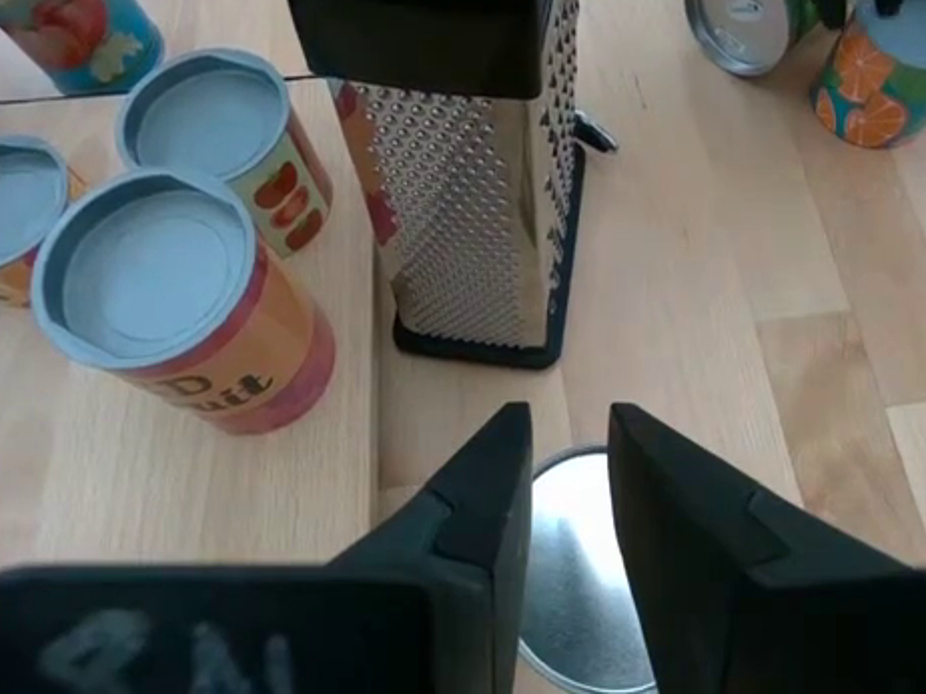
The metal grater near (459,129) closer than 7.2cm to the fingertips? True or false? False.
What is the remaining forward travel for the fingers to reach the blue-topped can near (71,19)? Approx. 26.1cm.
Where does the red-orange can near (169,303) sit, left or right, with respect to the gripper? Left.
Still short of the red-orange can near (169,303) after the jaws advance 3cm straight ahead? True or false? True.
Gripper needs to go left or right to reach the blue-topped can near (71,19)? Left.
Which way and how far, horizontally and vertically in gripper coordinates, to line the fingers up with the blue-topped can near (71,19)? Left 23.5cm, up 9.0cm.
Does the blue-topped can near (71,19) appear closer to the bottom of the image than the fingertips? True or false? False.
